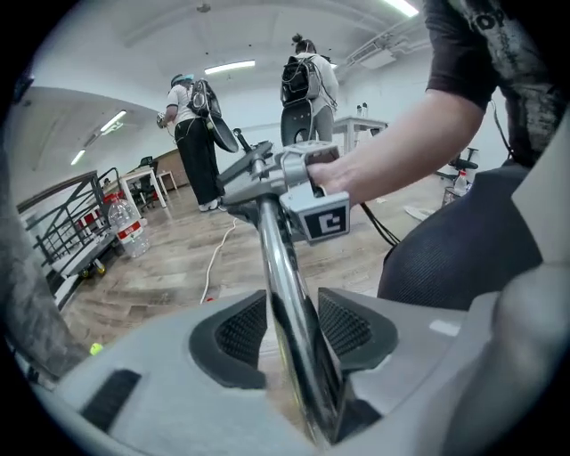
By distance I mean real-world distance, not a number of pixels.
Question: For the log: distance between the spot at pixel 257,202 and the spot at pixel 175,246? Tell me briefly.
Answer: Estimated: 1008 mm.

Question: Please report the distance between the lens and the spot at pixel 370,271. Tell me briefly.
Answer: Roughly 471 mm.

Question: What depth does the camera see the spot at pixel 175,246 at? Tell me briefly.
Answer: Estimated at 809 mm.

Question: please estimate depth for the spot at pixel 301,202
Tell me briefly.
Answer: Roughly 139 mm from the viewpoint.

Question: Taking the spot at pixel 335,273 as the closer one, how much farther is the spot at pixel 270,134? Tell me briefly.
Answer: About 3703 mm.

Question: Please report the distance between the lens and the spot at pixel 257,202. Tell me briefly.
Answer: About 198 mm from the camera.

Question: What distance is the spot at pixel 233,126 from the camera at? Answer in a sentence.
Answer: It's about 3776 mm away.

